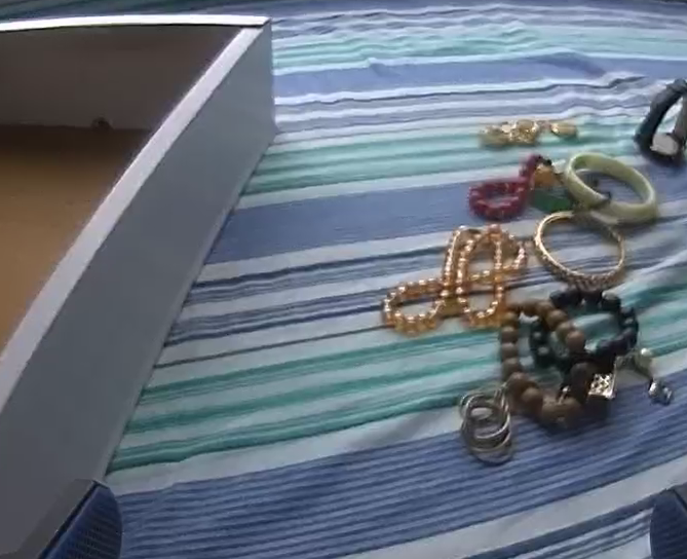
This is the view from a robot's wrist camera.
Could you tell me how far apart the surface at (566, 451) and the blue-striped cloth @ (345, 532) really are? 12.0 cm
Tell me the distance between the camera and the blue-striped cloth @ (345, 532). 27.3 cm
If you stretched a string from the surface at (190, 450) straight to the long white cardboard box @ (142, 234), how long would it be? 11.0 cm
